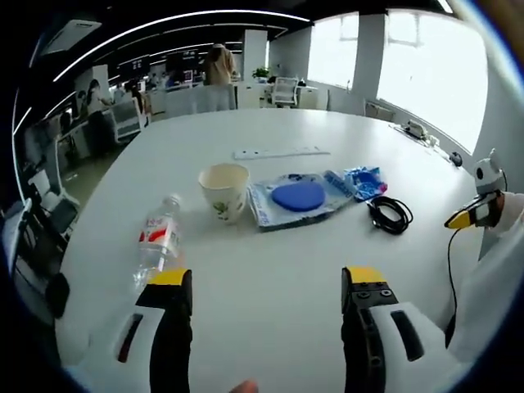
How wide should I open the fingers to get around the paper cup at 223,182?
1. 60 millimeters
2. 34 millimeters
1
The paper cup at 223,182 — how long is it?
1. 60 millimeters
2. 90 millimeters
2
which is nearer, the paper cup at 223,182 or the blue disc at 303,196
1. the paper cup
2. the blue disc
1
